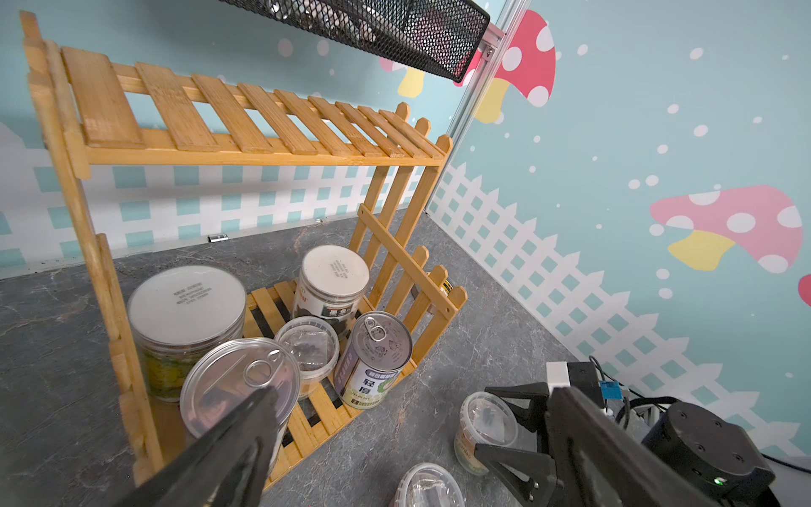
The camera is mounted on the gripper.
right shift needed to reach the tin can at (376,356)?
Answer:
no
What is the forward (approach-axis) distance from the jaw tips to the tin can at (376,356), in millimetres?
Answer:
162 mm forward.
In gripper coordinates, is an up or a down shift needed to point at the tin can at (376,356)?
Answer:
Down.
